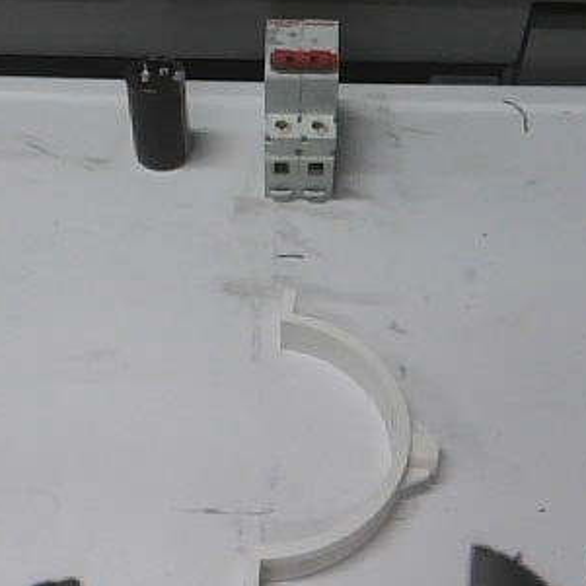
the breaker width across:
1.3 inches
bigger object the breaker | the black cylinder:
the breaker
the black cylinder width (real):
1.1 inches
